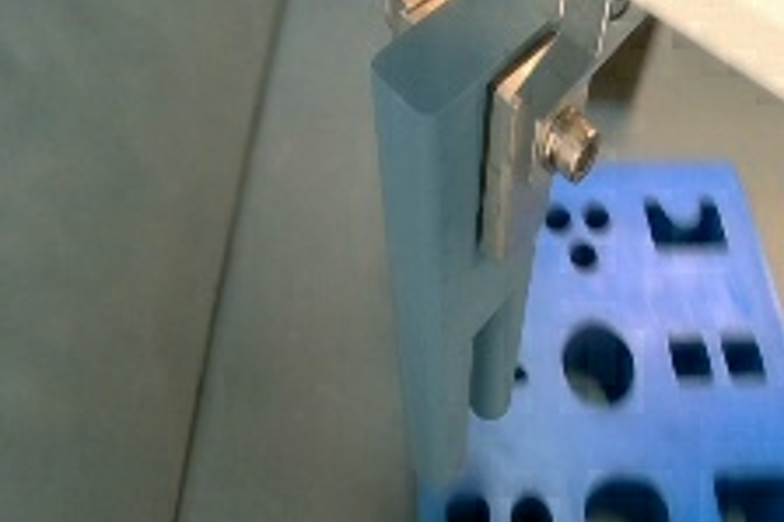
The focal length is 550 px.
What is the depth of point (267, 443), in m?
0.349
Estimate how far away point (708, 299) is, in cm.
34.0
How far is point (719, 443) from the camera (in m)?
0.302
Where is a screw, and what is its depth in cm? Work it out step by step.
Pixel: (572, 145)
Edges: (546, 131), (596, 156)
Size in the image = sqrt((596 - 546)**2 + (156 - 131)**2) = 56 px
True size ~ 1.1 cm
Depth = focal length * true size / size in the image = 550 * 1.1 / 56 = 10.8 cm
